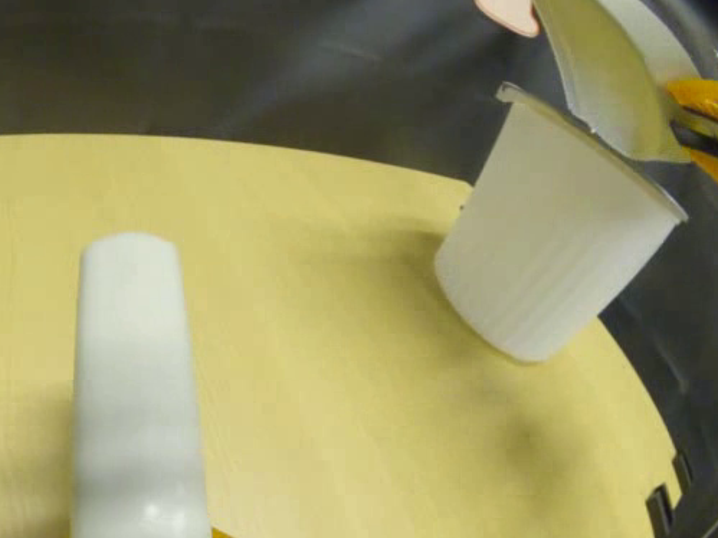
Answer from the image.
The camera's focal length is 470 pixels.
how far away is pixel (238,402) from the camera in this shot
1: 4.7 inches
2: 40.0 inches
3: 19.6 inches
4: 9.6 inches
4
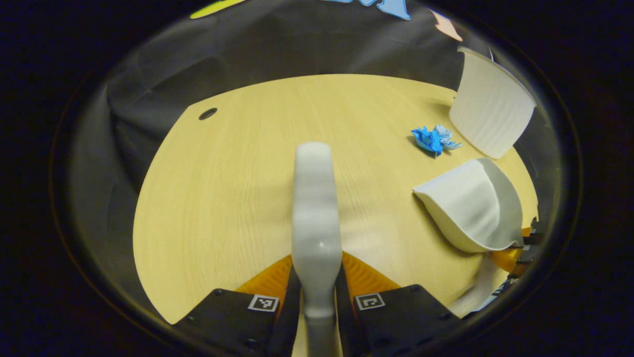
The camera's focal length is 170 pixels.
how far away is pixel (368,249) from the camera in this shot
1: 6.2 inches
2: 3.1 inches
3: 1.5 inches
4: 0.8 inches
1
